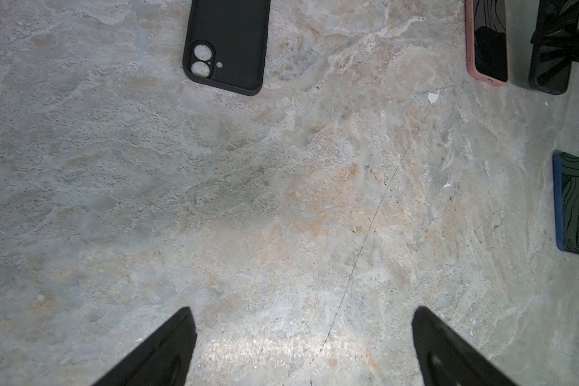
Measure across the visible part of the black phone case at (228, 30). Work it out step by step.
Actual span ≈ 7.7 cm
Edge pixels: (187, 26), (266, 35)
Apparent span = √((266 − 187)² + (35 − 26)²) = 80 px
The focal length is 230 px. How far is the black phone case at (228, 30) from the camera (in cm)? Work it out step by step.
Depth = focal length × actual span ÷ apparent span = 230 × 7.7 ÷ 80 = 22.1 cm
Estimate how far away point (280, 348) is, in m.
0.213
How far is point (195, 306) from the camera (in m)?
0.197
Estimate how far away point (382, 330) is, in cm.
24.5
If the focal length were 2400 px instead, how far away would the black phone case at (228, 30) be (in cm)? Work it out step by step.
Depth = focal length × actual span ÷ apparent span = 2400 × 7.7 ÷ 80 = 231.0 cm
